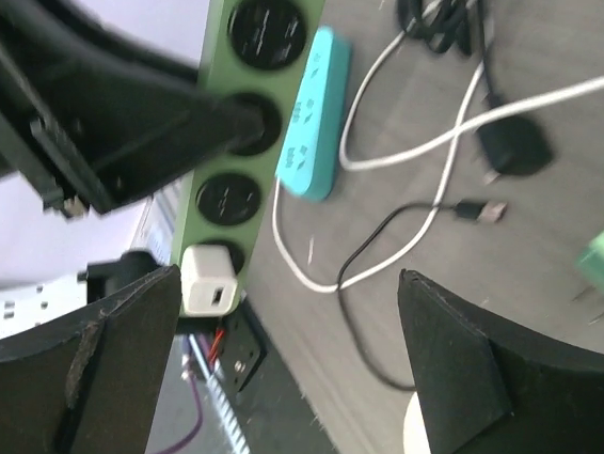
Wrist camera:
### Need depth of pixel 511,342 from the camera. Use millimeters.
That's 81 millimeters.

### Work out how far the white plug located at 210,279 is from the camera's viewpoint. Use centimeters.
About 22.3 centimeters from the camera.

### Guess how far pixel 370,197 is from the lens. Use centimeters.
It's about 34.4 centimeters away.

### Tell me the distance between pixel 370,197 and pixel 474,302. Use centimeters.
approx 11.8 centimeters

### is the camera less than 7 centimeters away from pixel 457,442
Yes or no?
No

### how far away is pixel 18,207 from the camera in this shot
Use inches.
Roughly 24.0 inches.

